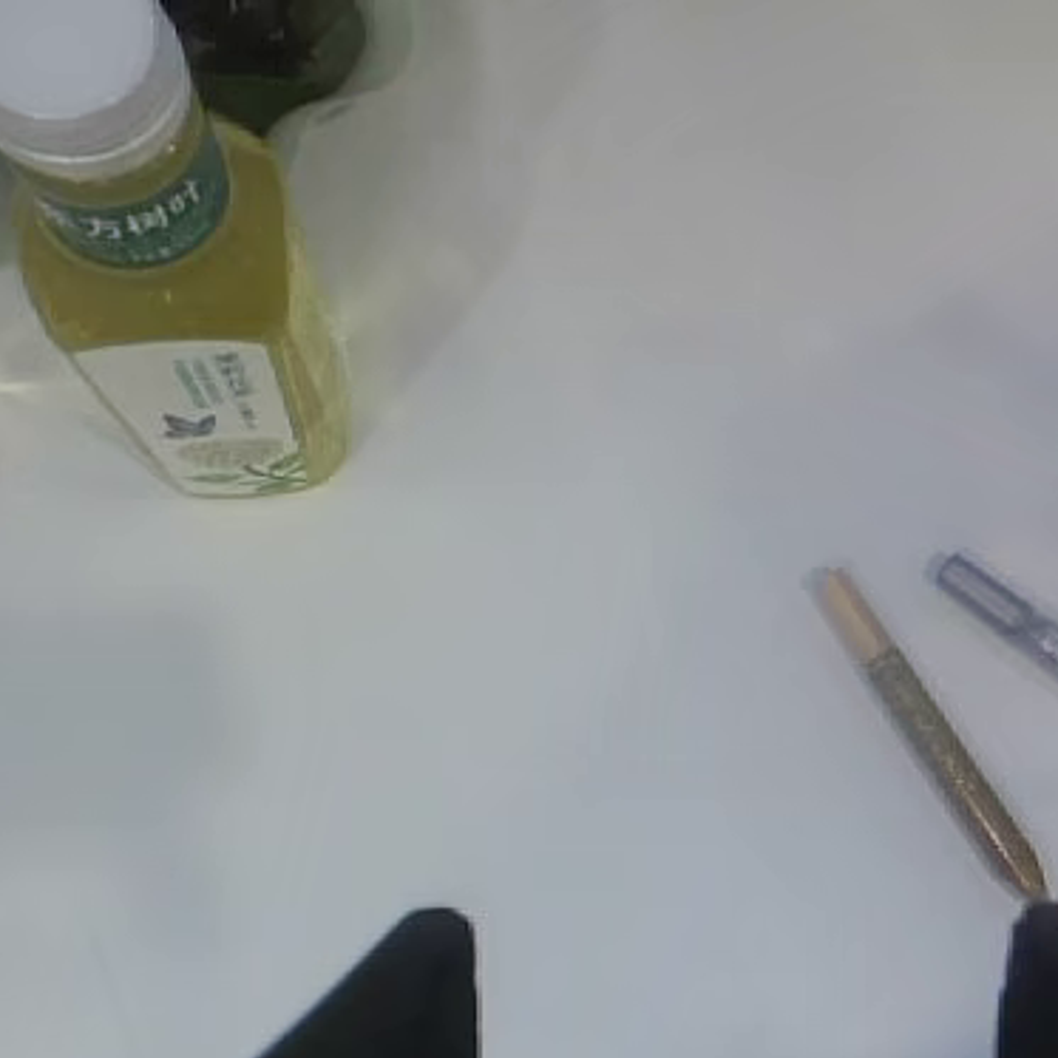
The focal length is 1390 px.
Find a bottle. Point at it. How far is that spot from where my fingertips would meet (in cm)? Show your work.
Where the fingertips would meet: pixel (742, 1002), depth ≈ 12.0 cm
Bottle: pixel (163, 253), depth ≈ 30.5 cm
Forward = object depth − fingertip depth = 30.5 − 12.0 = 18.5 cm
Right of the fingertips ≈ -12.2 cm
Down from the fingertips ≈ -11.4 cm
Straight-line distance = √(forward² + right² + down²) = √(18.5² + (-12.2)² + (-11.4)²) = 24.9 cm
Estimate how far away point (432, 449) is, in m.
0.462
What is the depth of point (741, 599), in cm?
46.7
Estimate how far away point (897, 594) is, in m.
0.476
